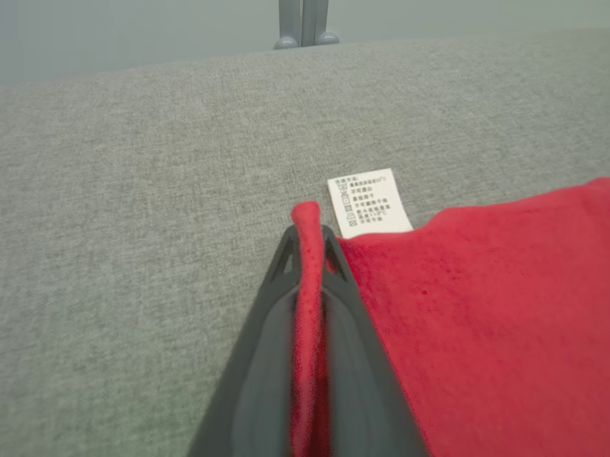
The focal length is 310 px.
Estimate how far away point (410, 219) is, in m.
0.113
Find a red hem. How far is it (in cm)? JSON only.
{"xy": [305, 299], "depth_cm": 7.5}
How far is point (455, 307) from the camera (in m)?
0.092
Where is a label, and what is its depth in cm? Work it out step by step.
Location: (369, 202)
Edge pixels: (334, 210), (400, 199)
Size in the image = √((400 − 334)² + (210 − 199)²) = 67 px
Physical size ≈ 2.6 cm
Depth = focal length × physical size / size in the image = 310 × 2.6 / 67 = 12.0 cm
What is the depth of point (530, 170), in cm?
13.0
